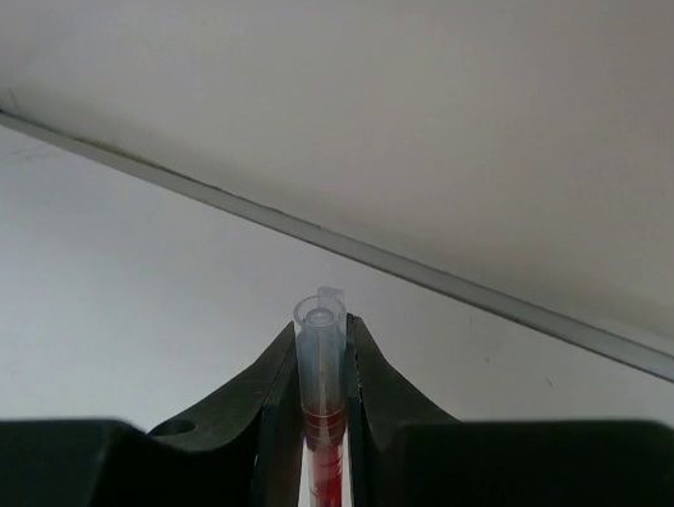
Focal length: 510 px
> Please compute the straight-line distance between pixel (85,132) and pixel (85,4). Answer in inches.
About 9.8 in
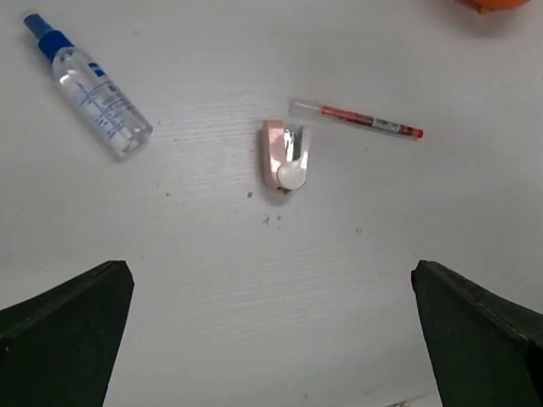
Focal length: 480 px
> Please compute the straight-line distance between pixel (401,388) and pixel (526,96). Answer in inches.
About 14.3 in
